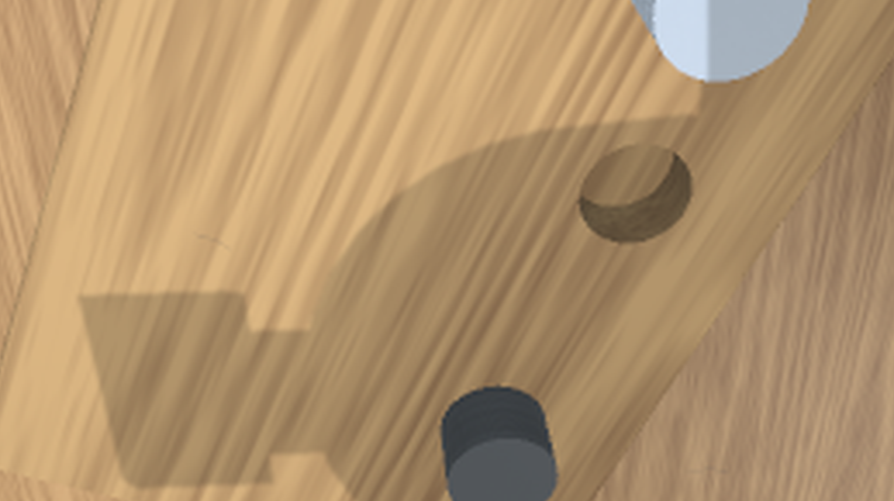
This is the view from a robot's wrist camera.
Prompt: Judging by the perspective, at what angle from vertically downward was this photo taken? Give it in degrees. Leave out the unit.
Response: 33

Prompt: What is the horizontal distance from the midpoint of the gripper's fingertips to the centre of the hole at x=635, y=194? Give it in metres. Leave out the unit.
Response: 0.049

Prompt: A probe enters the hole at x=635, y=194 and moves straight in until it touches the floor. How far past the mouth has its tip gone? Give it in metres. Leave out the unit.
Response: 0.012

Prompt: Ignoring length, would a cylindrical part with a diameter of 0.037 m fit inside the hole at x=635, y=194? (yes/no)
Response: No.

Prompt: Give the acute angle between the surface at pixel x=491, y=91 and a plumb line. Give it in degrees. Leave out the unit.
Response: 90

